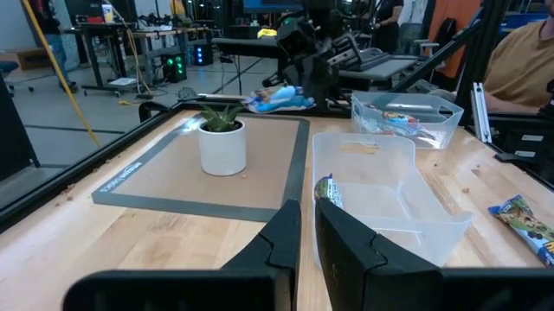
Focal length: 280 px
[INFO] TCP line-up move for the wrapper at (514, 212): 28.0 centimetres to the right, then 12.5 centimetres down
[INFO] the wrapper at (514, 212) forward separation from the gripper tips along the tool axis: 20.4 centimetres
